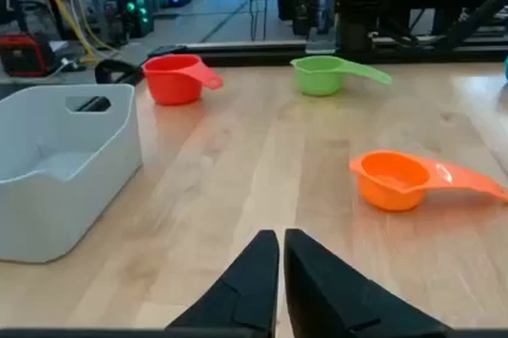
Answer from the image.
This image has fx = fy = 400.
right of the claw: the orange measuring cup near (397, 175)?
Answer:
yes
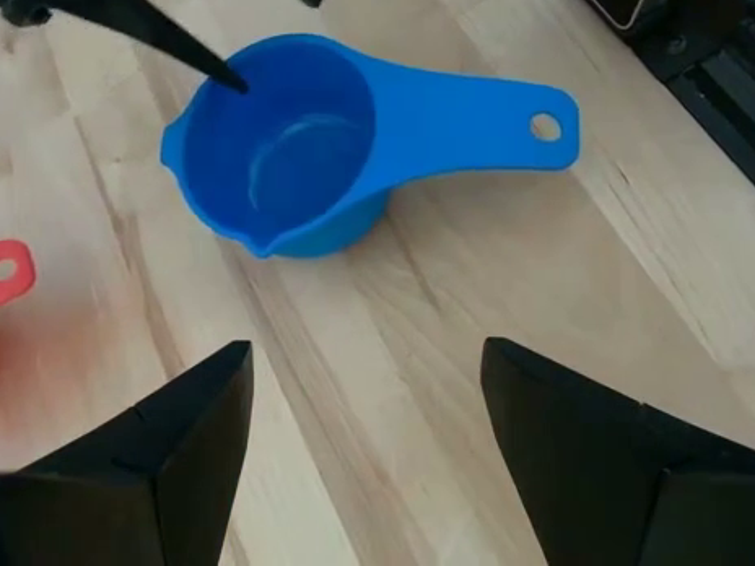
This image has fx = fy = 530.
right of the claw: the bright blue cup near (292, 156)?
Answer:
no
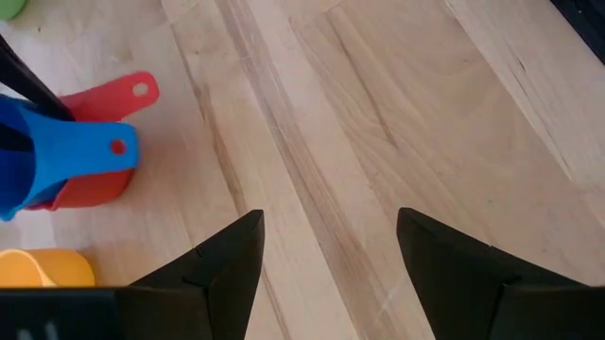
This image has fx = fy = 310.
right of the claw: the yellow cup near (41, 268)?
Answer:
no
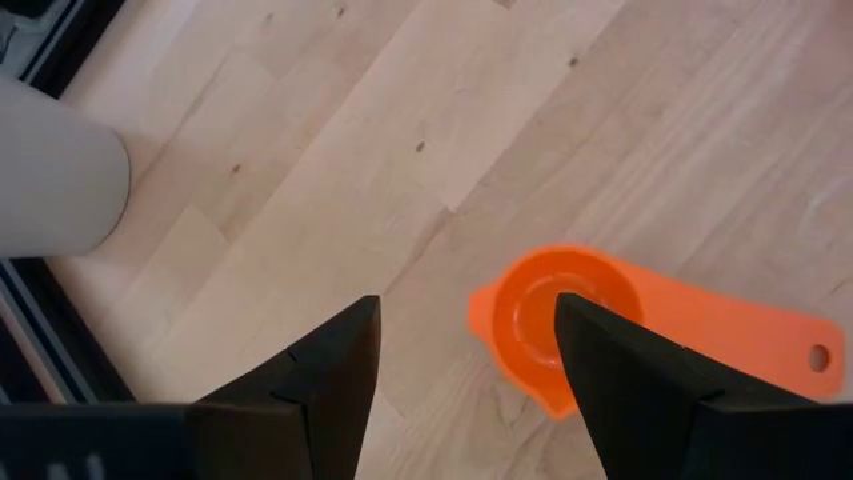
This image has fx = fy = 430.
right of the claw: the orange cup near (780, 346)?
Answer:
yes
